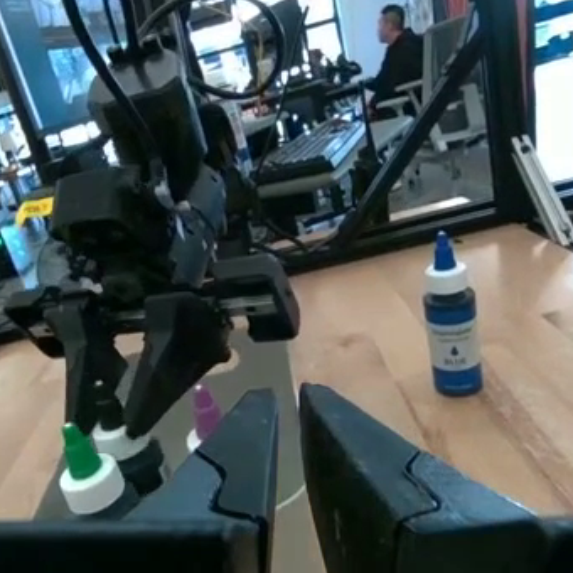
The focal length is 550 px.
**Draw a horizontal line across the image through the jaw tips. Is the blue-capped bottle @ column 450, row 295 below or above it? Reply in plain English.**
The blue-capped bottle @ column 450, row 295 appears above the jaw tips in the image.

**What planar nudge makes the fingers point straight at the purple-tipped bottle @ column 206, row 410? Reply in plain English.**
Needs 2.4 cm left and 9.4 cm down to point at the purple-tipped bottle @ column 206, row 410.

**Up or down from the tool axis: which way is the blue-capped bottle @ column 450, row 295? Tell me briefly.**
Shift down.

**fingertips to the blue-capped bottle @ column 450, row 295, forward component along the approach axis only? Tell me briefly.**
The blue-capped bottle @ column 450, row 295: 25.3 cm.

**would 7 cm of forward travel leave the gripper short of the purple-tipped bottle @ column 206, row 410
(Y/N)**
Y

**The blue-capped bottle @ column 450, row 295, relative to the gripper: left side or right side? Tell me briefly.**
Right, that's it.

